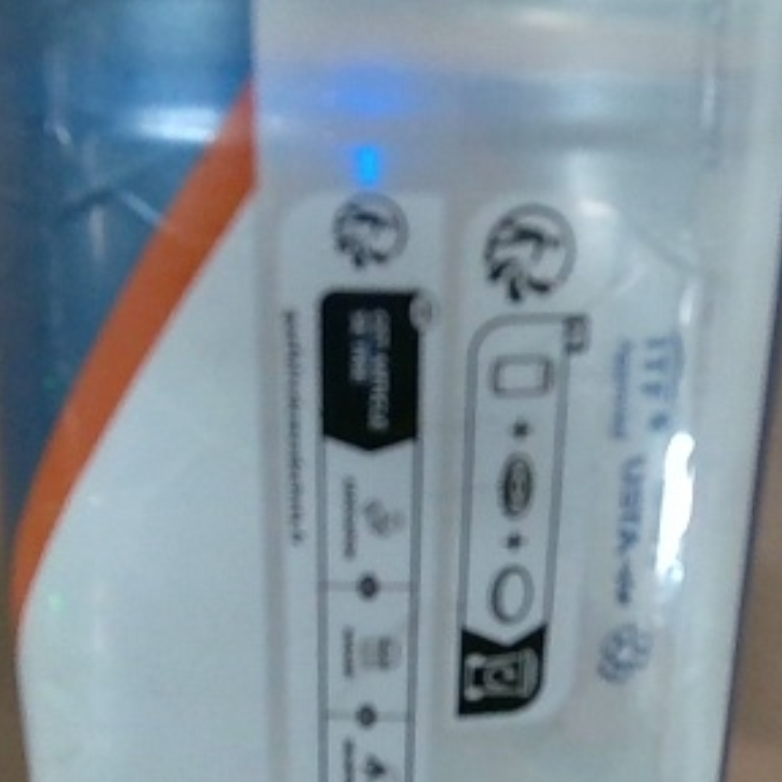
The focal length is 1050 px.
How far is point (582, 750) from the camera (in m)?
0.09
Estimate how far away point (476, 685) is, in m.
0.08
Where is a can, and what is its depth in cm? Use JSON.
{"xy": [389, 131], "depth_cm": 7.1}
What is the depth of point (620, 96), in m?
0.07
